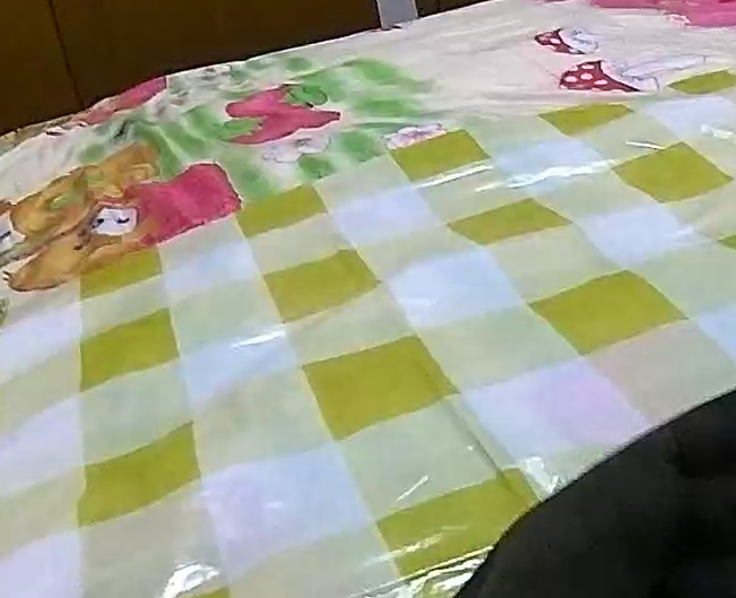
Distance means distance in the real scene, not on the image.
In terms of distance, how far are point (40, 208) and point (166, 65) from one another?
155.9 centimetres

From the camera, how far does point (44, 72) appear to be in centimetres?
210.9

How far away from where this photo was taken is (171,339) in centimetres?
45.3

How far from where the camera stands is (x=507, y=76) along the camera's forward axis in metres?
0.76

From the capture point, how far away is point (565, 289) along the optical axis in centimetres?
40.7

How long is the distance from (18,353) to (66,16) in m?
1.86

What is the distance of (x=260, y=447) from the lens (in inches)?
13.90

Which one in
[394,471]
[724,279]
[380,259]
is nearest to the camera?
[394,471]

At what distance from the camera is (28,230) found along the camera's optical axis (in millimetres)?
711

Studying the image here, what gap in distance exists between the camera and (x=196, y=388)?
40.7 centimetres

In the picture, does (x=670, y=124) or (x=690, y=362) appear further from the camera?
(x=670, y=124)

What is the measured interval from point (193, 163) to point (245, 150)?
55mm

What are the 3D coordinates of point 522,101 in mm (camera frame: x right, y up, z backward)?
(122, 165, -680)

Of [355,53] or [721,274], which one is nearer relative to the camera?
[721,274]

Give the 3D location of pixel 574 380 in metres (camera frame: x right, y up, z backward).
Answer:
(0.085, -0.032, -0.342)

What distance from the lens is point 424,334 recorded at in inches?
15.61

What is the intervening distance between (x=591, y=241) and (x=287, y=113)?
0.44m

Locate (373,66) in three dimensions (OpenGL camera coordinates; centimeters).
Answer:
(0.3, 25.2, -89.5)

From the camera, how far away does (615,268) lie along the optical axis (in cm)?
41.7

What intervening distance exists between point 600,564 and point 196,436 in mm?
234

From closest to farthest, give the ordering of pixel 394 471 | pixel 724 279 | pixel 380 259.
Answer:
pixel 394 471, pixel 724 279, pixel 380 259

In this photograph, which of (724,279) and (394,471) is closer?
(394,471)

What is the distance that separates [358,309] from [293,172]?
0.22m
